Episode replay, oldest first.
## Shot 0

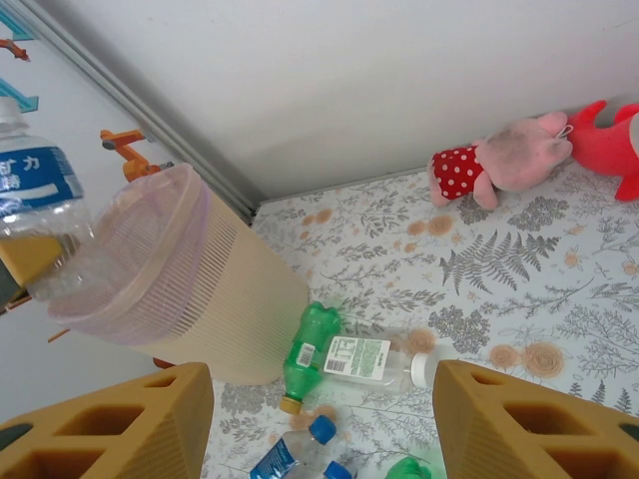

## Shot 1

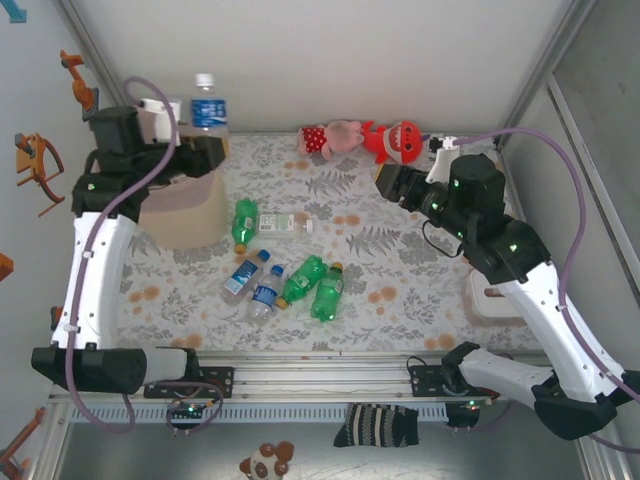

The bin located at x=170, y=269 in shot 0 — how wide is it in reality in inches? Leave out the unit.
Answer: 8.8
